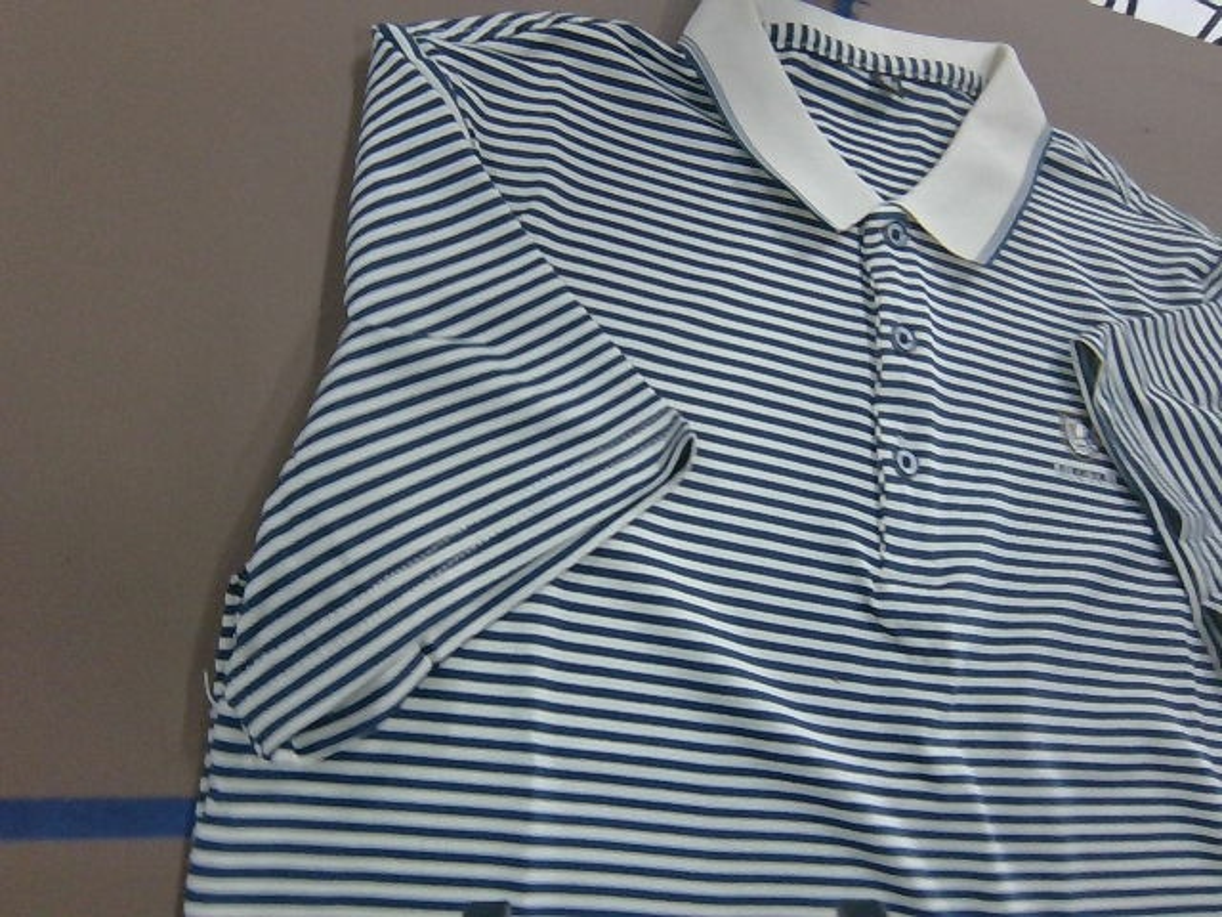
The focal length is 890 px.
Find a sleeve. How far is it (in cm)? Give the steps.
Position in the image: (482, 438)
Edges: (316, 389), (675, 481)
Apparent span = √((675 − 316)² + (481 − 389)²) = 371 px
Actual span ≈ 11.9 cm
Depth = focal length × actual span ÷ apparent span = 890 × 11.9 ÷ 371 = 28.5 cm
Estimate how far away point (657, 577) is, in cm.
28.7
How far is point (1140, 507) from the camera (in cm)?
37.5
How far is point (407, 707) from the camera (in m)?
0.25
